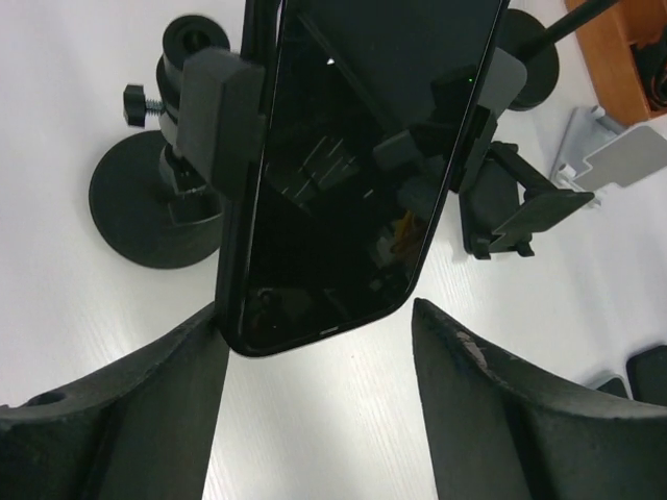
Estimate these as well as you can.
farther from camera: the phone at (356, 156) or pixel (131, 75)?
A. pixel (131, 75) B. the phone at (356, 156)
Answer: A
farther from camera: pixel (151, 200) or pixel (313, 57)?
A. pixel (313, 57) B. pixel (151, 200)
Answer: B
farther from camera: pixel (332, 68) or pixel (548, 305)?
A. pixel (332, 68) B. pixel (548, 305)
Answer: B
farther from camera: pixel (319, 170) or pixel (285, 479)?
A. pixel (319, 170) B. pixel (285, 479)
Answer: B
